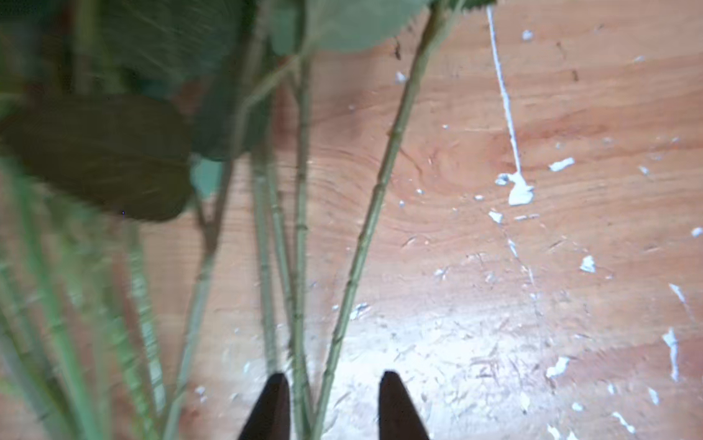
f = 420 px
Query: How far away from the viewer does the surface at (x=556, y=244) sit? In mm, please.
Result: 188 mm, roughly.
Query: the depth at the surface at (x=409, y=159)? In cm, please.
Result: It's 17.3 cm away.
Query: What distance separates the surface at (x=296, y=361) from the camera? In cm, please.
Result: 18.5 cm.
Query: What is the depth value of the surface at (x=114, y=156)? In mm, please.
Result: I'd say 94 mm.
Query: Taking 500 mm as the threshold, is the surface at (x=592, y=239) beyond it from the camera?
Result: No
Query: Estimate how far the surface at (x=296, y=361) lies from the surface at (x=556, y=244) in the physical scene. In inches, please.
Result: It's about 4.7 in.
